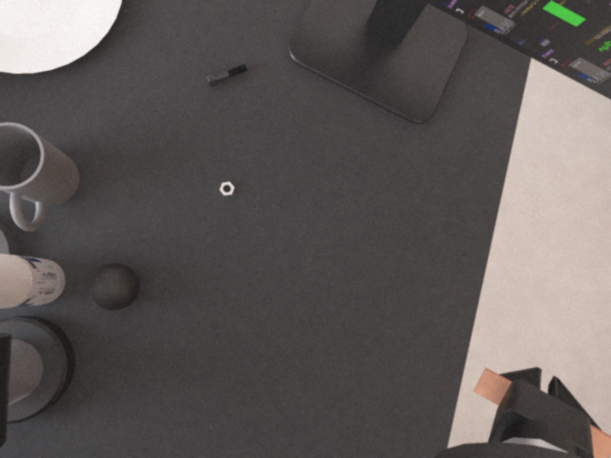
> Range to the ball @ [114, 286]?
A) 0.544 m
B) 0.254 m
A)
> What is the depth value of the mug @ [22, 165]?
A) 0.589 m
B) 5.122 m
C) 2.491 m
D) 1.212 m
A)
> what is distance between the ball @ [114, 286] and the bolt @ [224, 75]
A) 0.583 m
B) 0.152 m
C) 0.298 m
C)
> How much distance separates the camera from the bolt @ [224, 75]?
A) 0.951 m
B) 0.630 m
B)
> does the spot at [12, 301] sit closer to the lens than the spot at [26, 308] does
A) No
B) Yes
B)
